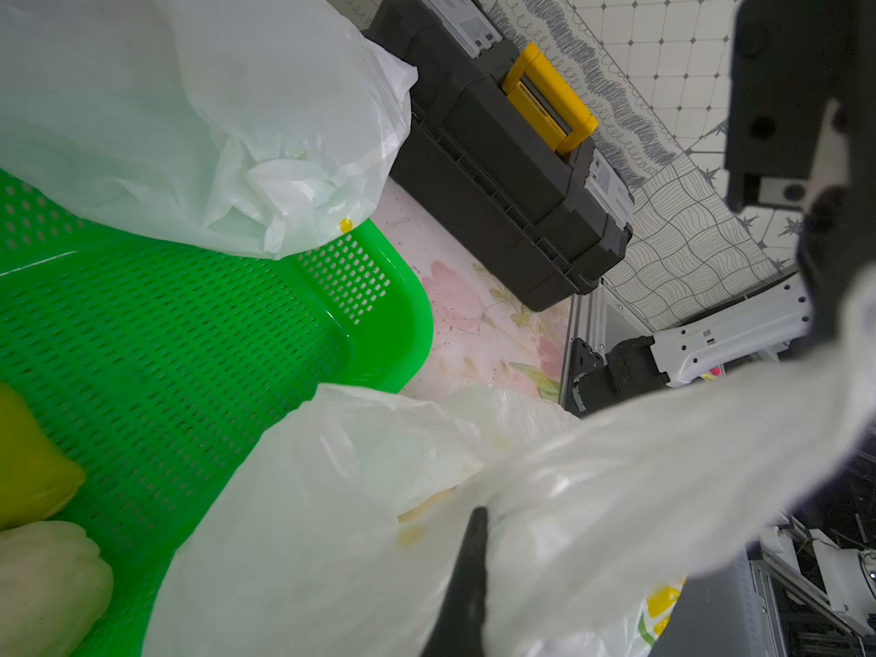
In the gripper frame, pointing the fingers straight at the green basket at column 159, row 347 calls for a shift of 25.2 centimeters left and 5.6 centimeters down.
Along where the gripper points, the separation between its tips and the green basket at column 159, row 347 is 17.7 centimeters.
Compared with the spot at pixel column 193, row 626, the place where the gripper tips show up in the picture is higher.
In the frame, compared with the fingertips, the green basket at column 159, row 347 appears higher.
